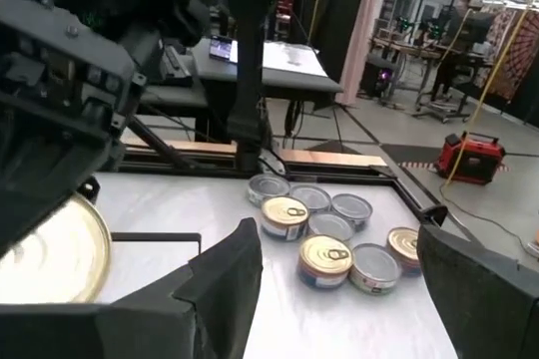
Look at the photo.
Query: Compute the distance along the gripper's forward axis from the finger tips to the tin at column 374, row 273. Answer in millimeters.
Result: 321
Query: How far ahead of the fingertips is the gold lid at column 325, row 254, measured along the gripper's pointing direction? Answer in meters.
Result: 0.334
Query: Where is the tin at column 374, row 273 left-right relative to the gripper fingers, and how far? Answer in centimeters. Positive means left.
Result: -8.3
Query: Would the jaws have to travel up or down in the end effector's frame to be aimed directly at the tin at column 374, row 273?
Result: down
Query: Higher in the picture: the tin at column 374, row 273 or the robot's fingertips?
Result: the robot's fingertips
